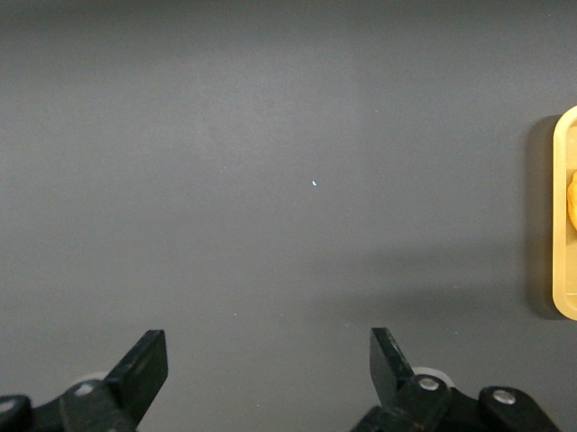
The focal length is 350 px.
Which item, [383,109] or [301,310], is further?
[301,310]

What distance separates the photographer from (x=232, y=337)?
19.88 inches

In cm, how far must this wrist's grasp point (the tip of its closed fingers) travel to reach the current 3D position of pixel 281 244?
31.7

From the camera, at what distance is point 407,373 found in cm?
11.6

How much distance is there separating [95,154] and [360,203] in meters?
0.376

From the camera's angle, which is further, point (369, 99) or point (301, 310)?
point (301, 310)

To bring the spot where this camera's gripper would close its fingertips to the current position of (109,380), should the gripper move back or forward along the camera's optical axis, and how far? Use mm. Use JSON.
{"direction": "back", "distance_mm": 49}

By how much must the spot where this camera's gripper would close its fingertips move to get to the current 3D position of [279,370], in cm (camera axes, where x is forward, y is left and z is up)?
(33.9, 0.6, -15.6)

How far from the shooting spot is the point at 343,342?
1.602 ft

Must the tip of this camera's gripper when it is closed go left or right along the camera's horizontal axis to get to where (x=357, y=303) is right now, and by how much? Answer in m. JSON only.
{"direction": "right", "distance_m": 0.101}

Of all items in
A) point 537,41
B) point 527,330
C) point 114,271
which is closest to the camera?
point 537,41

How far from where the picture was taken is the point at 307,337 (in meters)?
0.493

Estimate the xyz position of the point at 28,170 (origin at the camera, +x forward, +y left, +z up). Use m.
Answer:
(0.505, 0.383, 0.072)

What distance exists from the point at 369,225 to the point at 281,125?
0.175 meters

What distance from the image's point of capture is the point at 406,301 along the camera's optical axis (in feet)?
1.548

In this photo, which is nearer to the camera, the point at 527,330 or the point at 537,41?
the point at 537,41

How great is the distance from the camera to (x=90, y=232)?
50.7cm

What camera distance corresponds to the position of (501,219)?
0.446 metres

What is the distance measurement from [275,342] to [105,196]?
1.050 ft

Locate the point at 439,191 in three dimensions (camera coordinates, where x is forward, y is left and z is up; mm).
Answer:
(449, -191, 37)

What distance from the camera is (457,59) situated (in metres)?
0.427

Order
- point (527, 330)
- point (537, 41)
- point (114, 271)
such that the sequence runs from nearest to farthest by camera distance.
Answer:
point (537, 41) → point (527, 330) → point (114, 271)

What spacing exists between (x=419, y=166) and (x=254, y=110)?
226 millimetres

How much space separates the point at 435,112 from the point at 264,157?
226 millimetres

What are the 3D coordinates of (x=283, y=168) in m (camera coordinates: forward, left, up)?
(0.466, 0.010, 0.068)

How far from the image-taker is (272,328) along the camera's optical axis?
497mm

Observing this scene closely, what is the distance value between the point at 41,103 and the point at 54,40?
8.8 centimetres
